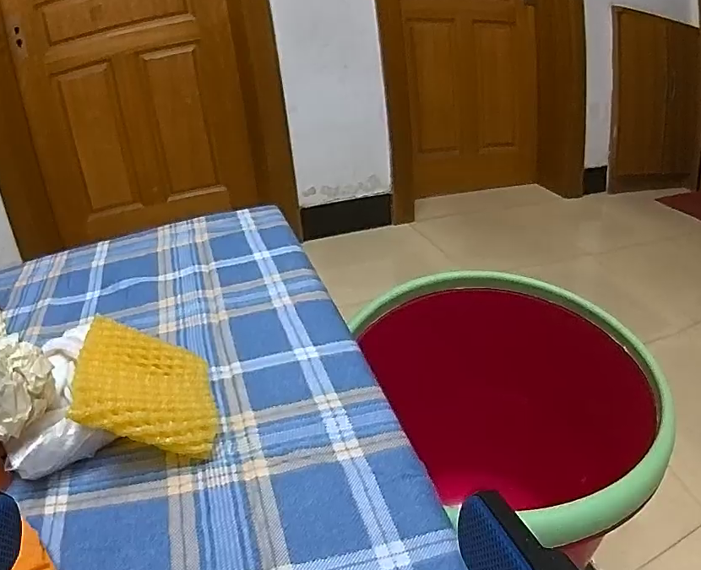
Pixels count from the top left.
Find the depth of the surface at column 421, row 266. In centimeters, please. 166
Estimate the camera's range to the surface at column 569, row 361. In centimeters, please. 40
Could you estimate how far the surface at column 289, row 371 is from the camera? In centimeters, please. 31
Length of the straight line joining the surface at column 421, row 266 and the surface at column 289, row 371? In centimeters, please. 138
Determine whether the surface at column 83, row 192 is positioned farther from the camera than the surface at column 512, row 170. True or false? false
